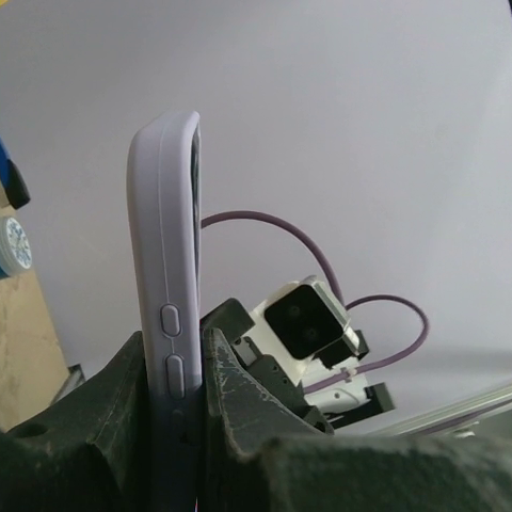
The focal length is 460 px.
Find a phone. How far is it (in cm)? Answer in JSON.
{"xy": [164, 154], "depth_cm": 8.3}
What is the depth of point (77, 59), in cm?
75.9
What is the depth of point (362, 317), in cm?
82.3
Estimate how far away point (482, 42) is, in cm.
80.1
